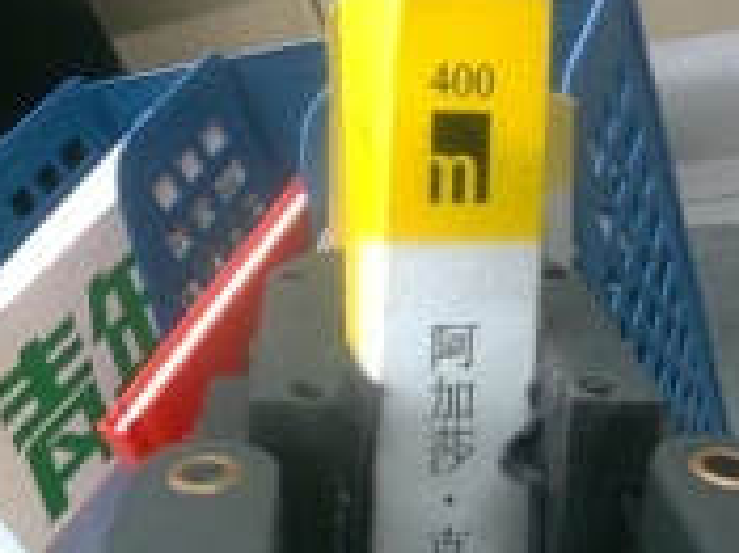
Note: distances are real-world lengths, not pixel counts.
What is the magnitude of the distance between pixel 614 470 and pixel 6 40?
1.513 metres

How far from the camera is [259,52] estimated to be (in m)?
0.367

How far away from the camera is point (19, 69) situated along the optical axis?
1.449m

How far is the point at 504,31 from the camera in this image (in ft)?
0.267

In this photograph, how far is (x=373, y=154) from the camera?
84 mm

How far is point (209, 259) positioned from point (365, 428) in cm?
28.6

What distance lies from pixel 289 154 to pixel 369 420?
31.7 cm

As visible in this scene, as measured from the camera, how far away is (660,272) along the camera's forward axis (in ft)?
1.056

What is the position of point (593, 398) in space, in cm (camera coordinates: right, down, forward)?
(1.9, 1.0, 7.9)

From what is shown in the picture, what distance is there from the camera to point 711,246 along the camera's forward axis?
157.2 centimetres

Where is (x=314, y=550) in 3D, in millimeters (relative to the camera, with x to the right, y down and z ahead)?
(-5, 24, 82)

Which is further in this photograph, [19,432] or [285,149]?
[285,149]

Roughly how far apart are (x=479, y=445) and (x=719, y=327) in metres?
1.442

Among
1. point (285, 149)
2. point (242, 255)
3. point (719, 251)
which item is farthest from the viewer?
point (719, 251)

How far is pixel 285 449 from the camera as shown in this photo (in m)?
0.079

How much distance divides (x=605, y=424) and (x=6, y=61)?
153.2 centimetres

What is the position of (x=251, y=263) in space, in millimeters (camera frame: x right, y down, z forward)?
(-36, -4, 277)

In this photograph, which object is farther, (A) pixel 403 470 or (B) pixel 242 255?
(B) pixel 242 255

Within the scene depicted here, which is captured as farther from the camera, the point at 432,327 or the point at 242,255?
the point at 242,255

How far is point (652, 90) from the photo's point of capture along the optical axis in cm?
30.7

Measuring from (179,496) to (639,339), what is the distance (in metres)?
0.246

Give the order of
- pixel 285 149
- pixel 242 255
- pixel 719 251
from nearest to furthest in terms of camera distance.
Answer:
1. pixel 242 255
2. pixel 285 149
3. pixel 719 251

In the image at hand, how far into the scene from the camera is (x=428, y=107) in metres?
0.082
